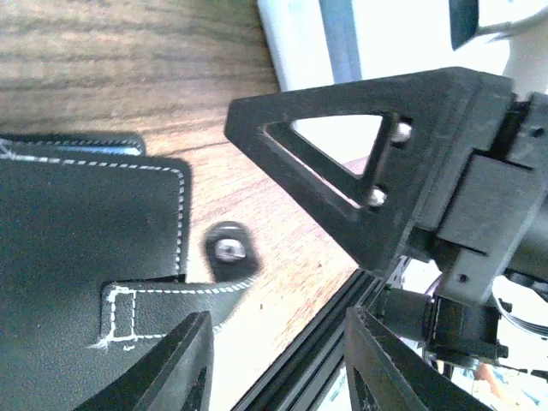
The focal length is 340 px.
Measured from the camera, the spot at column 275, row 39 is 20 cm away.
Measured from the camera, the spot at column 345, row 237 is 11 cm away.
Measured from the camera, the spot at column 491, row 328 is 36 cm away.
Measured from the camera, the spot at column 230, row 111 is 12 cm away.
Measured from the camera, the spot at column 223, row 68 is 20 cm away.
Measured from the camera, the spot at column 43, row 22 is 12 cm away.
